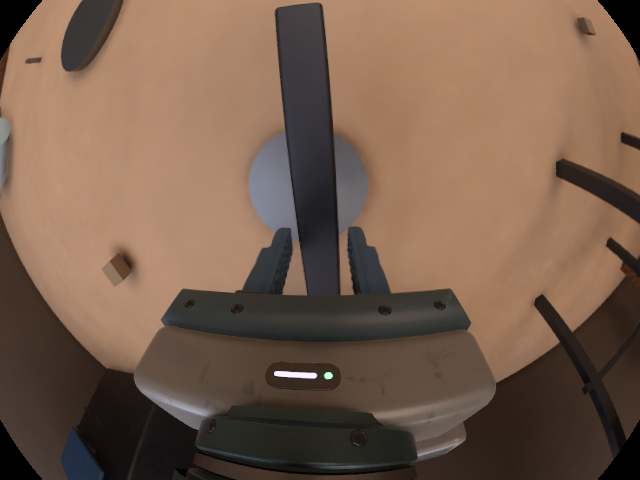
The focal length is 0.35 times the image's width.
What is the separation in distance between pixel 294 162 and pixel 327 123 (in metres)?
0.030

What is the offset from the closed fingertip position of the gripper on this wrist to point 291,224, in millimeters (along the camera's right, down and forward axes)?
(-35, -18, 106)

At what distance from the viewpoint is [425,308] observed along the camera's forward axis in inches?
2.65

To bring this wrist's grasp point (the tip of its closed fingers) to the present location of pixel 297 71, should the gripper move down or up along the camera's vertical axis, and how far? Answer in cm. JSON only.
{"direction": "up", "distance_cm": 9.2}

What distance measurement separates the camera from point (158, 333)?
0.057 meters

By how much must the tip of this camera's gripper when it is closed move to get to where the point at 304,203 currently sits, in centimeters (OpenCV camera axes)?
(-1.0, -2.2, -2.6)

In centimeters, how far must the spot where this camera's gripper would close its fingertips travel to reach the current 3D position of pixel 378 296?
9.4

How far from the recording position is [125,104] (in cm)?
19.5

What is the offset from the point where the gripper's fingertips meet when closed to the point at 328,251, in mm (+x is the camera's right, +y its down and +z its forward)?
(6, 9, -9)

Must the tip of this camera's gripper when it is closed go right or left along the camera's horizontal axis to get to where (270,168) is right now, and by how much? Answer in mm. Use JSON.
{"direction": "left", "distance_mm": 56}

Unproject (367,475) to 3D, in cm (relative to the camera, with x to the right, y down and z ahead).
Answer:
(0.9, 4.3, 2.3)

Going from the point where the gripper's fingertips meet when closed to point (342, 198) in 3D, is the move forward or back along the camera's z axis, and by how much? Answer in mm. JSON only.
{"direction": "forward", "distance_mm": 88}

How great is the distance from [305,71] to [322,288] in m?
0.152

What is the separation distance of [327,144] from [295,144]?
0.060 feet

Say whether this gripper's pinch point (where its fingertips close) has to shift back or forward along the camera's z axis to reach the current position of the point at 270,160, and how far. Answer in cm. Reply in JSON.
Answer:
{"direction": "forward", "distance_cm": 6.8}

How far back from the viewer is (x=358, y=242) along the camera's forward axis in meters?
0.136

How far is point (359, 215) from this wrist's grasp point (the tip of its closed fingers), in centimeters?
11.2

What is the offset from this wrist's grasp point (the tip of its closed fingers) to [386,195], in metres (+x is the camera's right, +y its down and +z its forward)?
(0.084, -0.055, 0.102)

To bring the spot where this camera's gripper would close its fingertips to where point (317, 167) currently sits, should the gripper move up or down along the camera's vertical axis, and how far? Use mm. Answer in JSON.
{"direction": "up", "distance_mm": 42}

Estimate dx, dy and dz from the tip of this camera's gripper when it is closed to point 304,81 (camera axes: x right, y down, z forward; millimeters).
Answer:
(-8, -86, -64)
